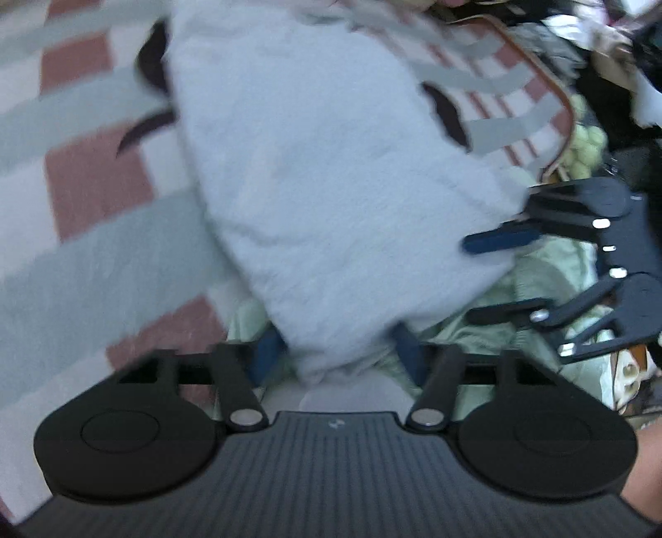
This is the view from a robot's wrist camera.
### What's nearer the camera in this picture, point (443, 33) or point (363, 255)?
Point (363, 255)

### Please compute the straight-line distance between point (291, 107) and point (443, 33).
713 millimetres

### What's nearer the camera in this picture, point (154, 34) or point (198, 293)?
Point (198, 293)

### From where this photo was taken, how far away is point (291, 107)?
210 millimetres

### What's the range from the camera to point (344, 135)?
227 millimetres

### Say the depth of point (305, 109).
216 millimetres

